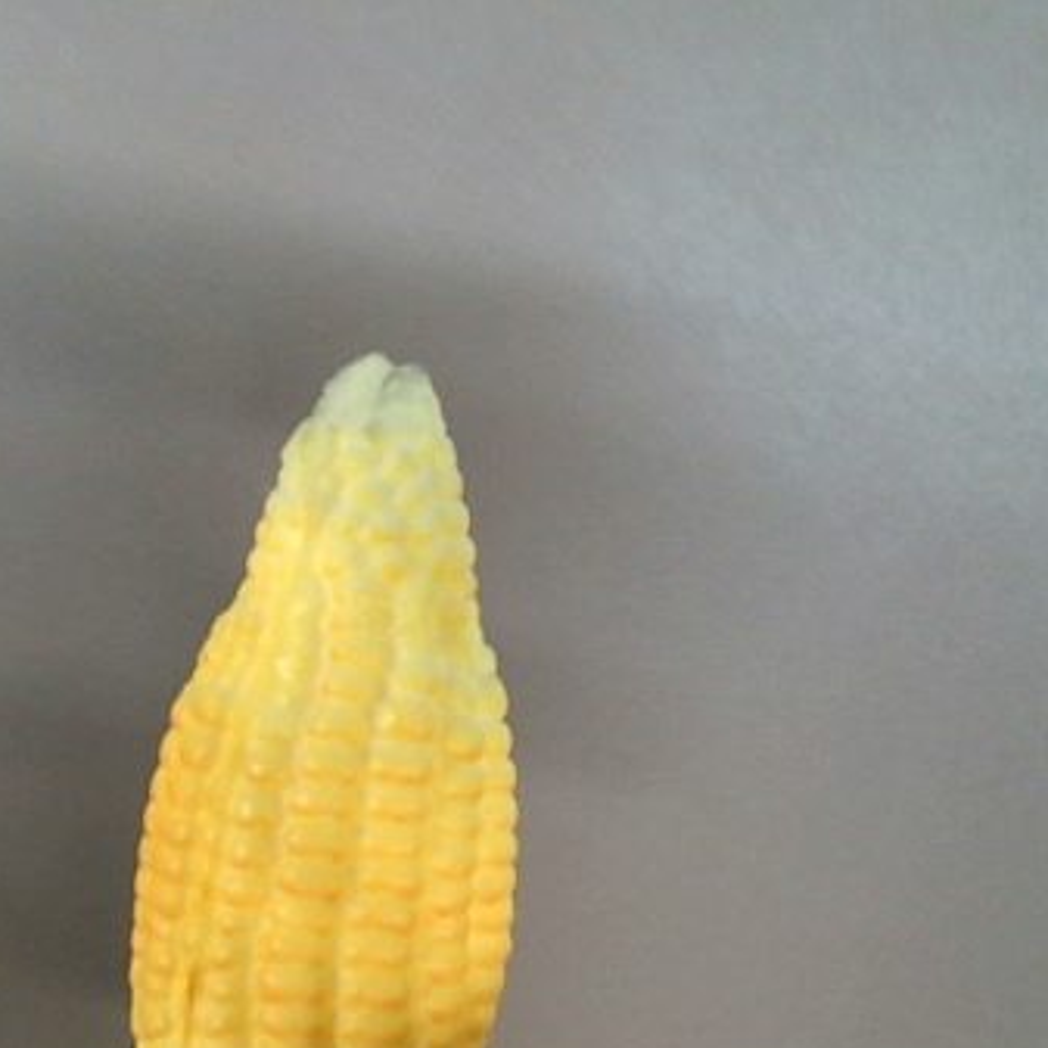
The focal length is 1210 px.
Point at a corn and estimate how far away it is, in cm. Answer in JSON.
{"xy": [324, 887], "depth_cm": 11.6}
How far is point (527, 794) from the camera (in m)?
0.308
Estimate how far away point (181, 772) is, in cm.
12.6
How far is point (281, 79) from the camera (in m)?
0.273
